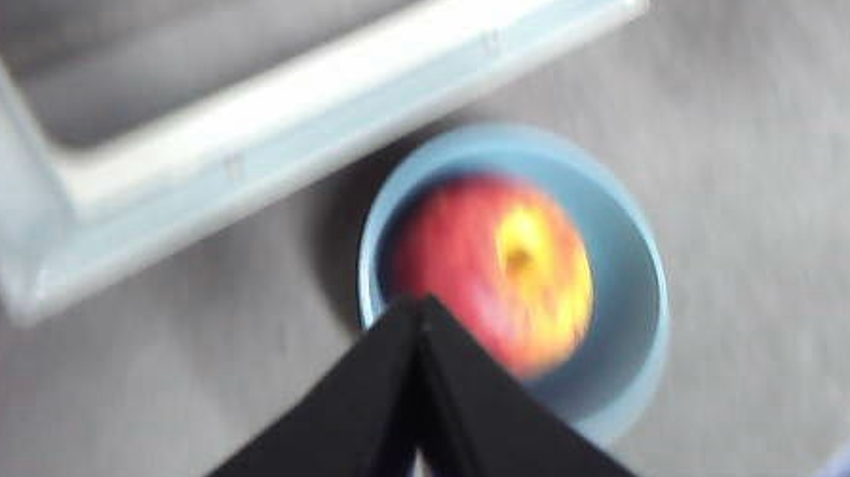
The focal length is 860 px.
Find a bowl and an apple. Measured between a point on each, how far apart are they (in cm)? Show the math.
Bowl: pixel (605, 381), depth ≈ 32.3 cm
Apple: pixel (487, 244), depth ≈ 30.7 cm
Gap in the image plane ≈ 6.9 cm
Depth gap = 32.3 − 30.7 = 1.6 cm
Total distance = √(gap in the image plane² + depth gap²) = √(6.9² + 1.6²) = 7.1 cm
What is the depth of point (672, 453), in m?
0.372
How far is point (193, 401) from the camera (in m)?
0.326
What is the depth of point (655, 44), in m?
0.440
